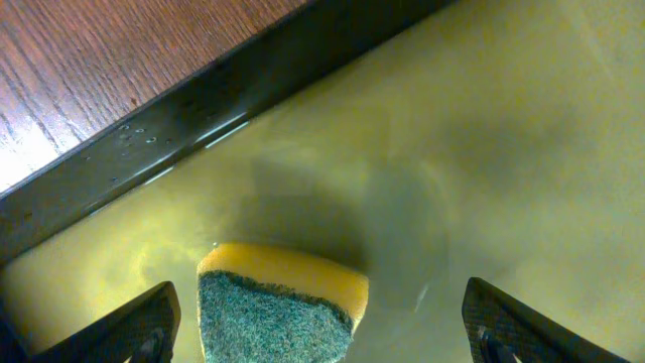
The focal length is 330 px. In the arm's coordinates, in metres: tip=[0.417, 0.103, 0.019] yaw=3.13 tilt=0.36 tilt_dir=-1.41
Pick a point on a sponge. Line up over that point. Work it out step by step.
Sponge: at (283, 298)
Where the gripper would land: (319, 298)
Error right in the picture ≈ -0.010 m
Error up in the picture ≈ 0.000 m
Picture right, in the arm's axes = (cos(yaw), sin(yaw)) = (cos(3.13), sin(3.13)) = (-1.000, 0.012)
Picture up, in the arm's axes = (-sin(yaw), cos(yaw)) = (-0.012, -1.000)
Move = error right · picture right + error up · picture up = -0.010 · (-1.000, 0.012) + 0.000 · (-0.012, -1.000) = (0.010, 0.000) m
New position = tip + move = (0.417, 0.103) + (0.010, 0.000) = (0.427, 0.103) m
Distance to move = √(0.010² + 0.000²) = 0.010 m
Lined up before the move (within 0.02 m)? 0.010 < 0.02, so yes
